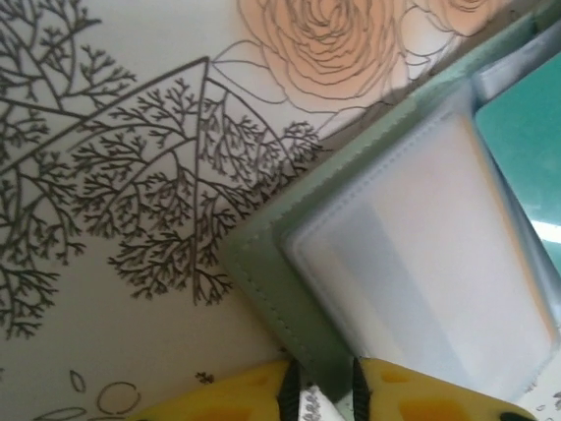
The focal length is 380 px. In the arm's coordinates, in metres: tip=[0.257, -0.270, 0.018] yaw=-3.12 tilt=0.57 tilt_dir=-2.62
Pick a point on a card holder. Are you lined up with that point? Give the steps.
Card holder: pixel (270, 293)
Spot straight below the gripper: (325, 374)
Gap right in the picture ~ -0.014 m
Gap up in the picture ~ 0.023 m
Picture right, in the arm's axes = (cos(yaw), sin(yaw)) = (cos(-3.12), sin(-3.12)) = (-1.000, -0.022)
Picture up, in the arm's axes = (-sin(yaw), cos(yaw)) = (0.022, -1.000)
Move = gap right * picture right + gap up * picture up = -0.014 * (-1.000, -0.022) + 0.023 * (0.022, -1.000) = (0.015, -0.023) m
New position = tip + move = (0.257, -0.270) + (0.015, -0.023) = (0.272, -0.293) m
Distance to move = sqrt(0.015**2 + (-0.023)**2) = 0.027 m
Lined up (within 0.02 m)? 0.027 >= 0.02, so no
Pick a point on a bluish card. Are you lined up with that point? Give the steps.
Bluish card: pixel (560, 165)
Spot straight below the gripper: (325, 374)
Gap right in the picture ~ 0.062 m
Gap up in the picture ~ 0.050 m
Picture right, in the arm's axes = (cos(yaw), sin(yaw)) = (cos(-3.12), sin(-3.12)) = (-1.000, -0.022)
Picture up, in the arm's axes = (-sin(yaw), cos(yaw)) = (0.022, -1.000)
Move = gap right * picture right + gap up * picture up = 0.062 * (-1.000, -0.022) + 0.050 * (0.022, -1.000) = (-0.061, -0.051) m
New position = tip + move = (0.257, -0.270) + (-0.061, -0.051) = (0.196, -0.321) m
Distance to move = sqrt((-0.061)**2 + (-0.051)**2) = 0.080 m
Lined up (within 0.02 m)? 0.080 >= 0.02, so no
